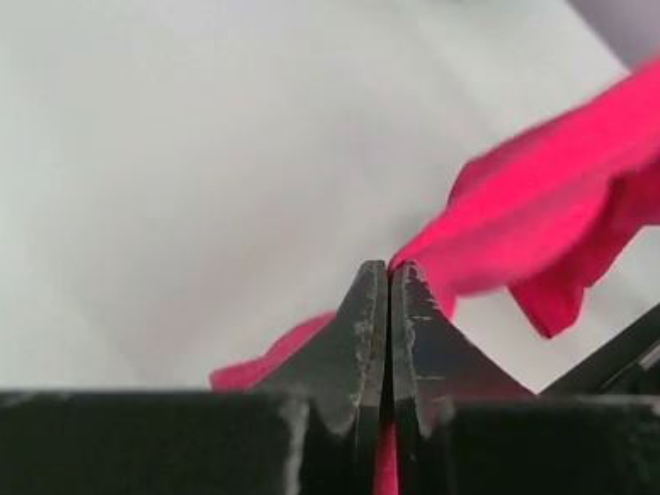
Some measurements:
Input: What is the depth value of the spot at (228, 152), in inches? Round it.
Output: Around 24 inches
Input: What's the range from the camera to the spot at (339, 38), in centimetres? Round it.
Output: Around 71 centimetres
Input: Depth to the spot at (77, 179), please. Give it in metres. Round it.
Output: Around 0.55 metres
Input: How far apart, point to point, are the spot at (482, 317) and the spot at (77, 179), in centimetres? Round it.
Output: Around 36 centimetres
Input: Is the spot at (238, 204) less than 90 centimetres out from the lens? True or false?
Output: True
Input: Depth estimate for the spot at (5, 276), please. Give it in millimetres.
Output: Around 495 millimetres
